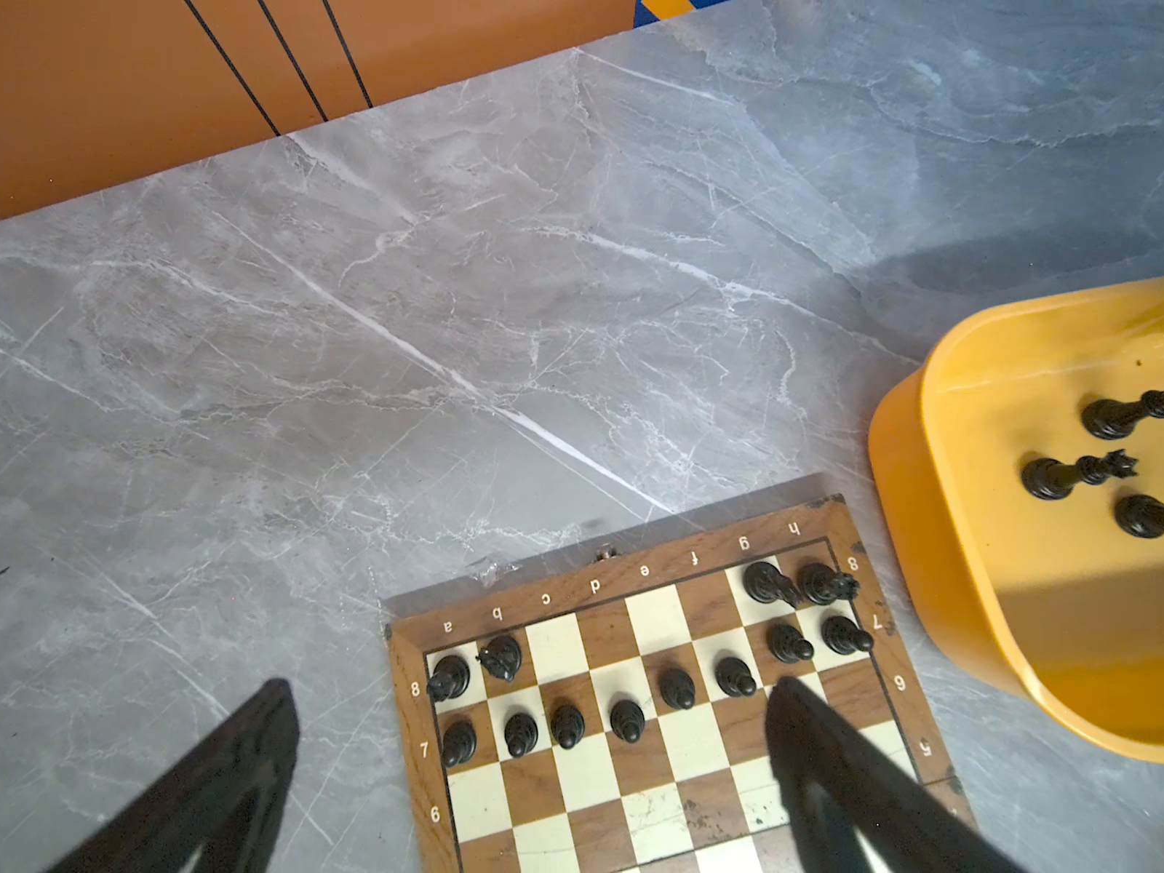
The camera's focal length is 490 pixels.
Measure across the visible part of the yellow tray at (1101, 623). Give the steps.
True span ≈ 15.8 cm
Edges: (1059, 296), (1059, 721)
Span in pixels = 721 − 296 = 425 px
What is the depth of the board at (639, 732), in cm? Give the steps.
True span ≈ 23.9 cm
Edges: (411, 795), (909, 658)
Span in pixels = √((909 − 411)² + (795 − 658)²) = 517 px
Depth = focal length × true span / span in pixels = 490 × 23.9 / 517 = 22.7 cm
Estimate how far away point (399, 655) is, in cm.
24.6
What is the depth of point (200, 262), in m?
0.329
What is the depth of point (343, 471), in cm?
28.7
